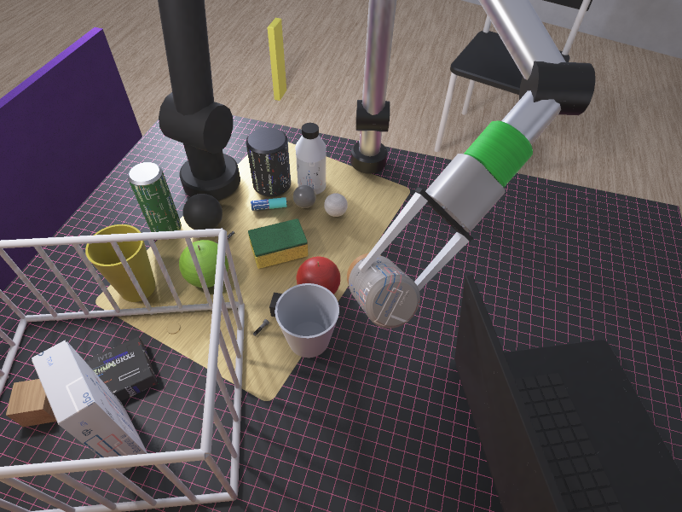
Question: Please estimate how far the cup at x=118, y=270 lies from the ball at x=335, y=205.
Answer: About 36.8 centimeters, straight-line.

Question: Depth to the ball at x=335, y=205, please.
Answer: Somewhere near 84.1 centimeters.

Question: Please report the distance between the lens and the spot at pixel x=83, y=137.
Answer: It's 101.8 centimeters away.

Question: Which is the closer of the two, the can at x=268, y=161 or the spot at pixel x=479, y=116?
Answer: The can at x=268, y=161, I think.

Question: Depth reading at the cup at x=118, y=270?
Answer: 66.7 centimeters or so.

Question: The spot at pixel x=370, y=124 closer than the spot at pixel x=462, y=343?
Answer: nope

